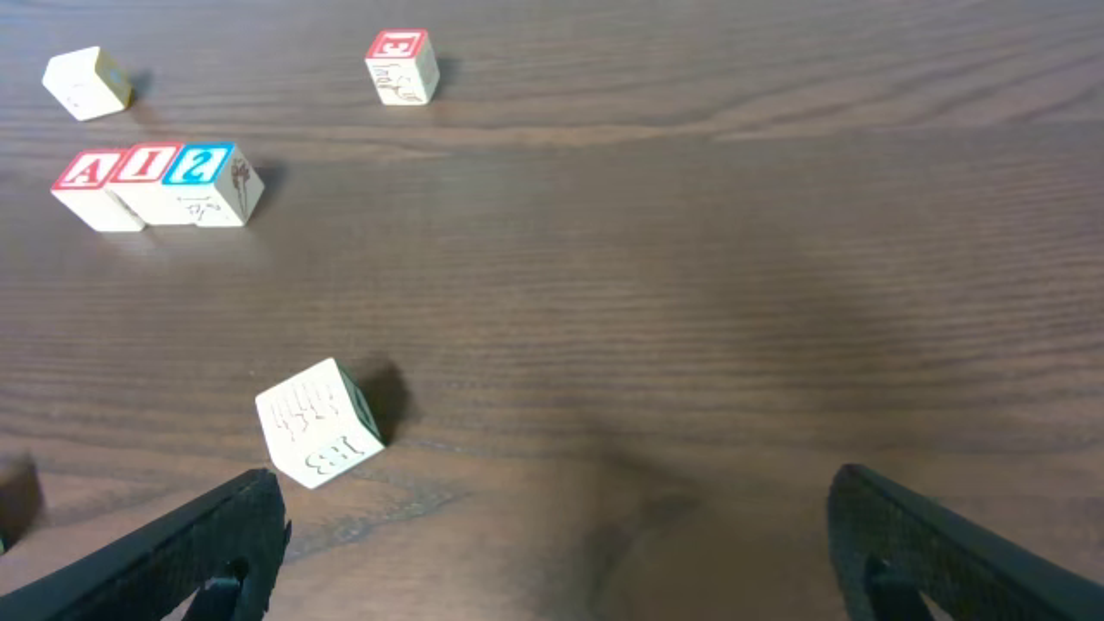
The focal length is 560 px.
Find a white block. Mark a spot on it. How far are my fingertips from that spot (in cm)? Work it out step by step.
Where the fingertips would meet: pixel (545, 513), depth ≈ 9.5 cm
White block: pixel (87, 83), depth ≈ 34.4 cm
Ahead = object depth - fingertip depth = 34.4 - 9.5 = 24.9 cm
Right of the fingertips ≈ -28.5 cm
Down from the fingertips ≈ -17.4 cm
Distance = sqrt(ahead^2 + right^2 + down^2) = sqrt(24.9^2 + (-28.5)^2 + (-17.4)^2) = 41.7 cm
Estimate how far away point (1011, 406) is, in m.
0.197
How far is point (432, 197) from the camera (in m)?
0.288
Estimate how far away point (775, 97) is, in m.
0.302
